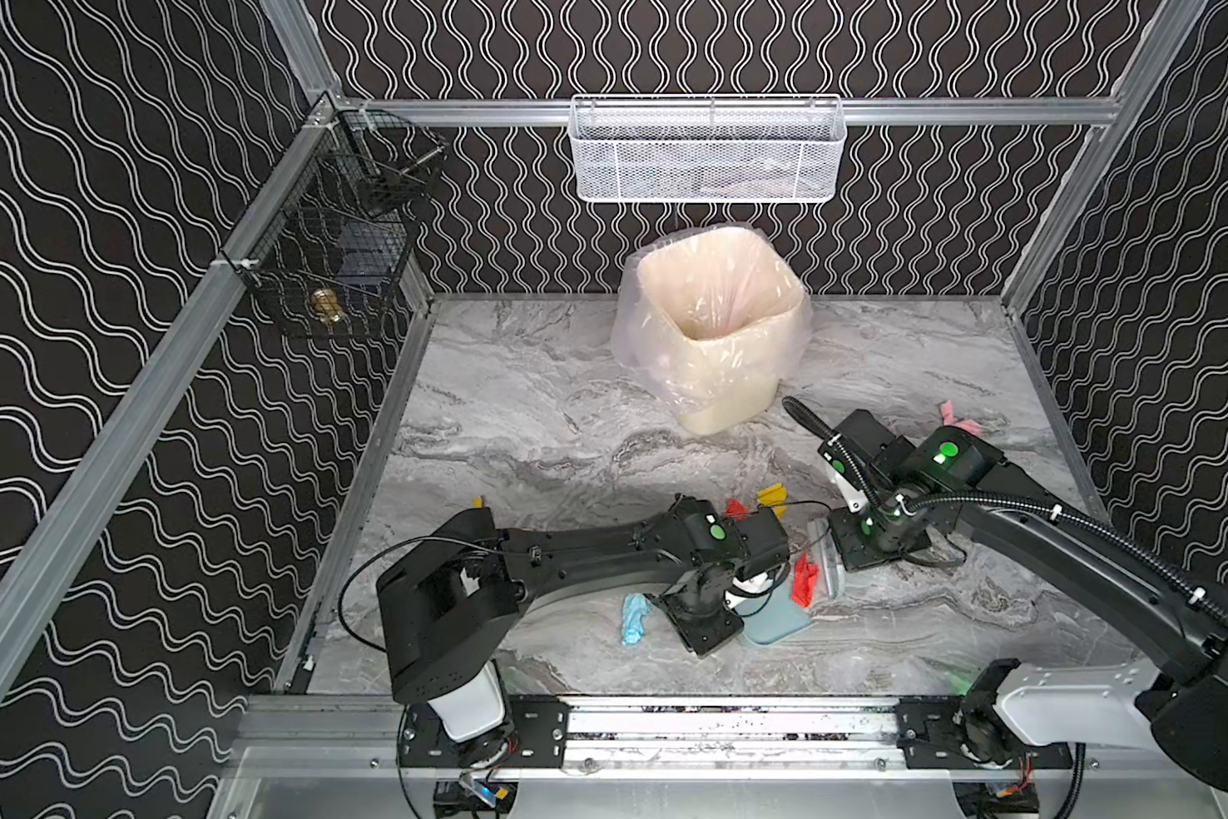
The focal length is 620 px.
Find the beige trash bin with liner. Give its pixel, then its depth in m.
(712, 320), 0.998 m
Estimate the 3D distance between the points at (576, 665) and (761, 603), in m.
0.276
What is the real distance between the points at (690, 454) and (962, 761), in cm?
53.2
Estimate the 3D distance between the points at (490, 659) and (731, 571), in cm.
22.7
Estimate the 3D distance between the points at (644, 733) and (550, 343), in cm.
66.3
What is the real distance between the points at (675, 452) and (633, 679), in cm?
34.3
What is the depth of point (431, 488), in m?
0.976
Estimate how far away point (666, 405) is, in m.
0.891
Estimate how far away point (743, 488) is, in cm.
97.2
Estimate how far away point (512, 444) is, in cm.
102.2
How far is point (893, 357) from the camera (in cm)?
114.1
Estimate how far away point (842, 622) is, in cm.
85.0
